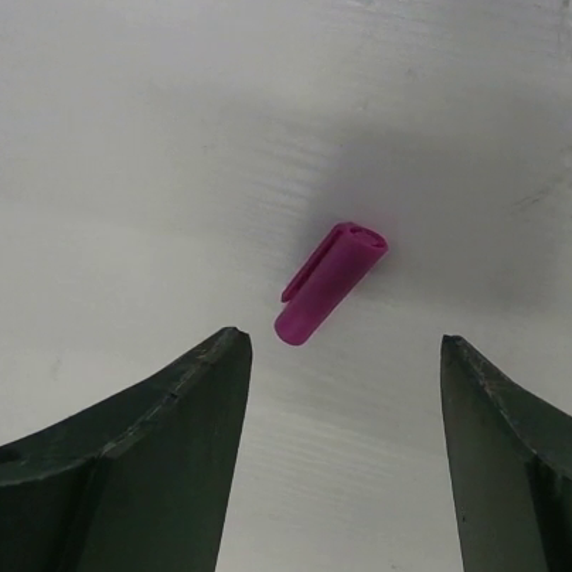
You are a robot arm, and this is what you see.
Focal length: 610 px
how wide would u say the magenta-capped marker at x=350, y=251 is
1.5 cm
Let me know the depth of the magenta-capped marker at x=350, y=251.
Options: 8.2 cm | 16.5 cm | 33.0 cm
16.5 cm
